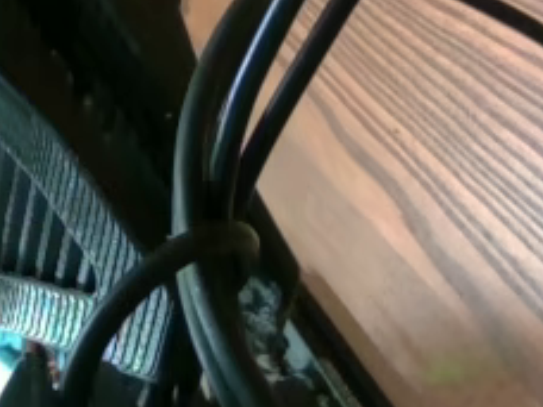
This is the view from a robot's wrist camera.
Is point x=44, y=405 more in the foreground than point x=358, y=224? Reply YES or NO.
YES.

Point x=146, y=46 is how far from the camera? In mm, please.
~138 mm.

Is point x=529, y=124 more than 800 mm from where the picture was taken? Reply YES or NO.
NO.

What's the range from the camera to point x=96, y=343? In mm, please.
~89 mm.

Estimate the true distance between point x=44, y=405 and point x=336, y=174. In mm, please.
~403 mm.

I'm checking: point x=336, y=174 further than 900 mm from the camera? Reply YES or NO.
NO.

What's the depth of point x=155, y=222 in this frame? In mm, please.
~110 mm.

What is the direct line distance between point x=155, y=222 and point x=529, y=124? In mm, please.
~256 mm.

